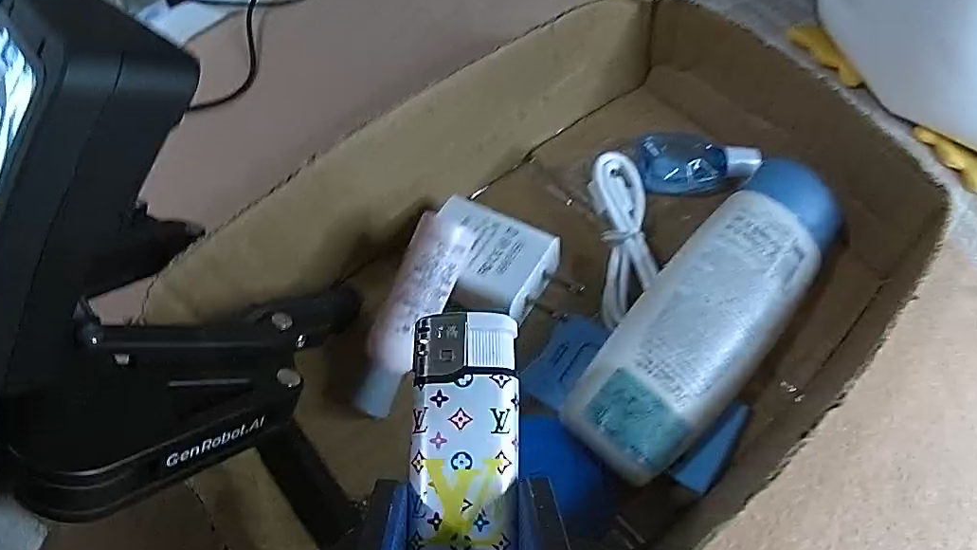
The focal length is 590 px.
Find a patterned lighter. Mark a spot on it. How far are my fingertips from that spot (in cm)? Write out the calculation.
Where the fingertips would meet: pixel (466, 506), depth ≈ 12.9 cm
Patterned lighter: pixel (462, 493), depth ≈ 11.4 cm
Forward = object depth - fingertip depth = 11.4 - 12.9 = -1.5 cm
Right of the fingertips ≈ -0.1 cm
Down from the fingertips ≈ -0.7 cm
Straight-line distance = √(forward² + right² + down²) = √((-1.5)² + (-0.1)² + (-0.7)²) = 1.7 cm
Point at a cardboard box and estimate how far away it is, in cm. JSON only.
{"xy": [904, 247], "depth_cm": 18.6}
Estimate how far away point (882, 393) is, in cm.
19.5
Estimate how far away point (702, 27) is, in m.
0.217
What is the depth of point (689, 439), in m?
0.172
